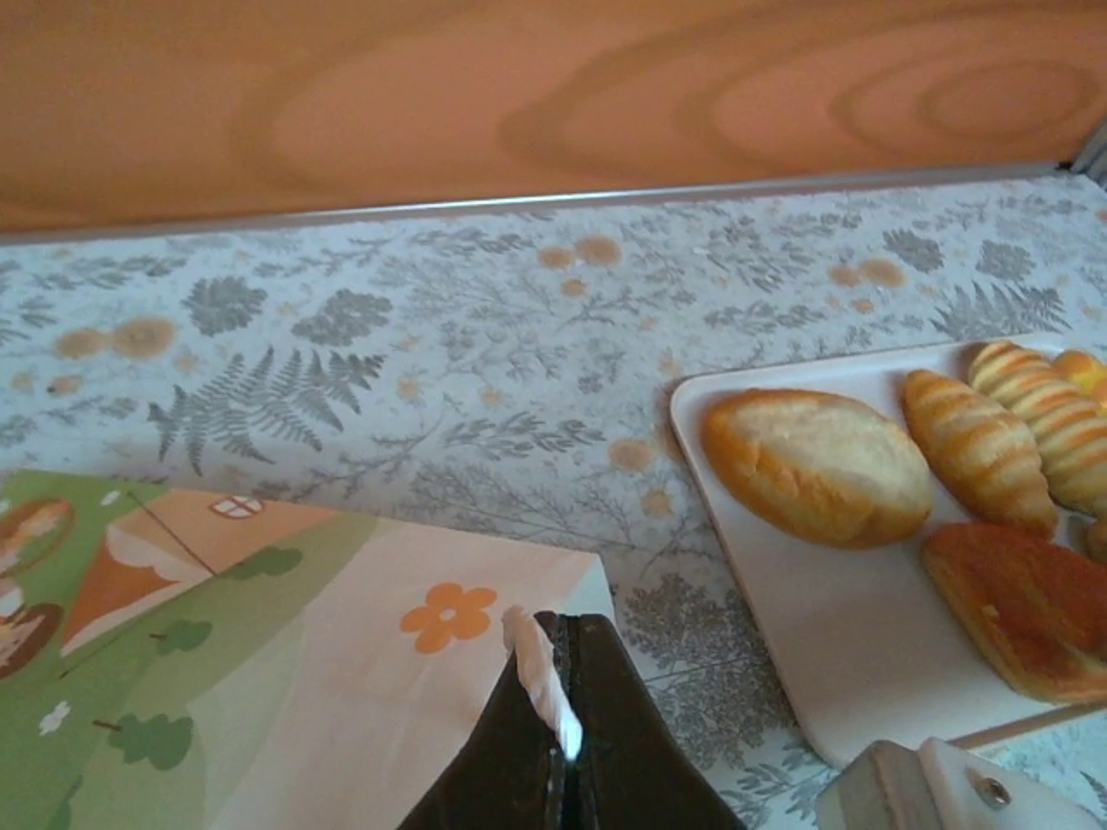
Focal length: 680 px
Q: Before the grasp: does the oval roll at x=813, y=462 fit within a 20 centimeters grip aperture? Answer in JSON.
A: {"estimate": true}
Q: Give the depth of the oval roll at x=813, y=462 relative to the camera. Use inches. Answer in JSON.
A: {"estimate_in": 15.8}
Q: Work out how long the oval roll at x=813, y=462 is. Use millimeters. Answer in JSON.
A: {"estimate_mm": 143}
